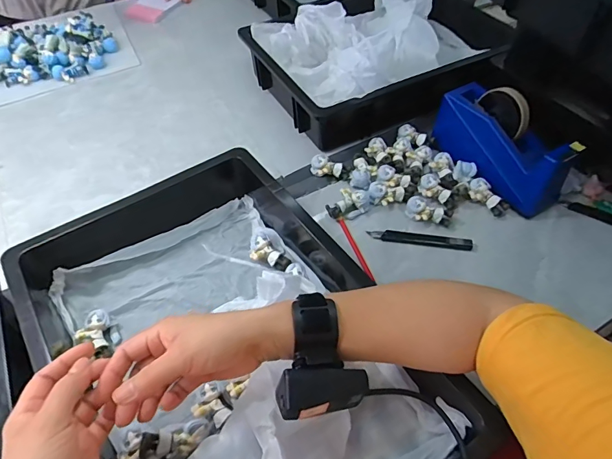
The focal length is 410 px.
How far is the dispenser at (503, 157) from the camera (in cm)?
60.2
